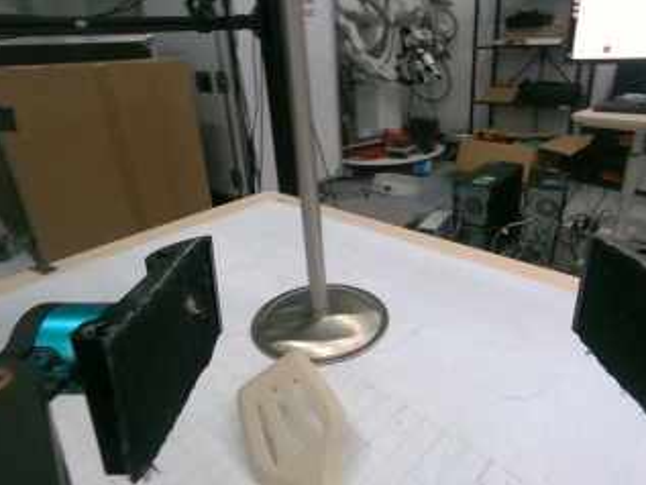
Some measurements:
- Looking at this photo, what's the depth of the spot at pixel <367, 239>? Tell me briefly.
- Estimated at 67.2 cm.
- What's the distance to the spot at pixel <190, 119> from the camera position? Answer in a sentence.
- It's 207.5 cm away.
- Give the depth of the spot at pixel <129, 274> relative to the camera. Tell me briefly.
- 63.3 cm or so.
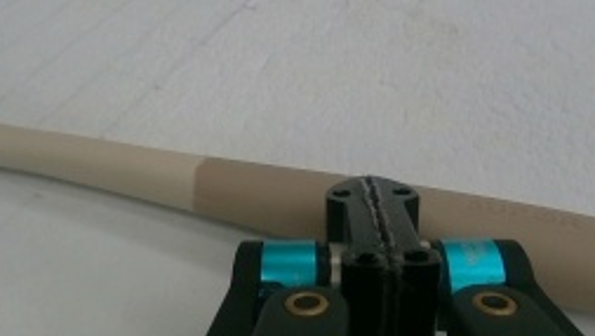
- Looking at this photo, what's the depth of the spot at pixel <525, 276>? Tell me briefly.
- Estimated at 7.3 cm.
- What's the distance to the spot at pixel <328, 214> from the camera position? Answer in a sentence.
- It's 9.4 cm away.
- Give the depth of the spot at pixel <593, 111> relative to the camera. Tell me briefly.
- 14.8 cm or so.
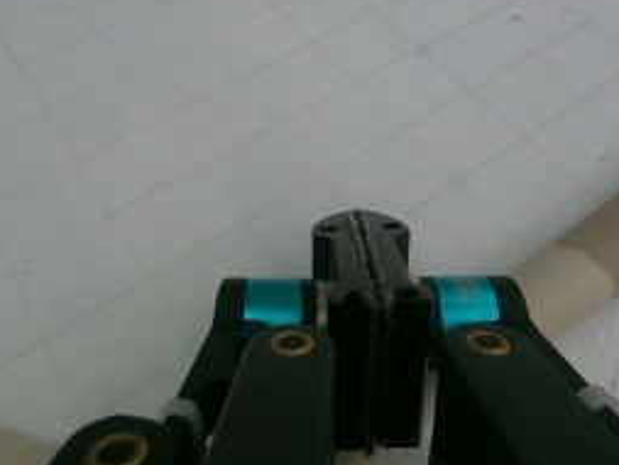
- Looking at this photo, what's the depth of the spot at pixel <64, 402>? Tell me briefly.
- Estimated at 10.1 cm.
- What's the distance to the spot at pixel <456, 260> from the camera position? Answer in a sentence.
- It's 11.8 cm away.
- Give the depth of the spot at pixel <25, 150> relative to the camera. Tell me briefly.
- 13.1 cm or so.
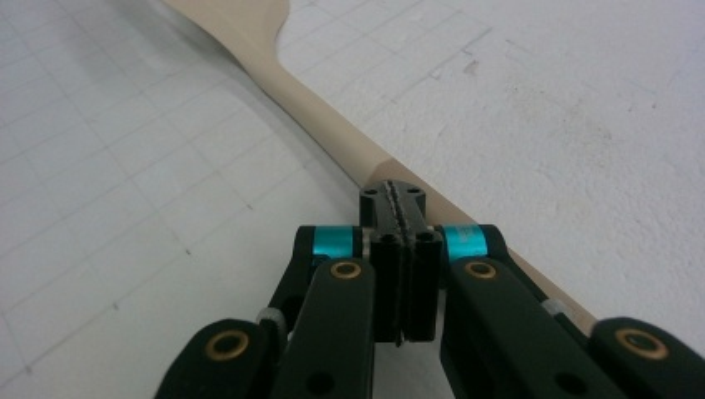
- Looking at this photo, what's the depth of the spot at pixel <579, 339>? Tell me briefly.
- Estimated at 5.8 cm.
- What's the distance to the spot at pixel <190, 142> from the camera position? Answer in a sentence.
- It's 13.8 cm away.
- Give the depth of the spot at pixel <318, 296> relative to the camera. Tell me briefly.
- 6.2 cm or so.
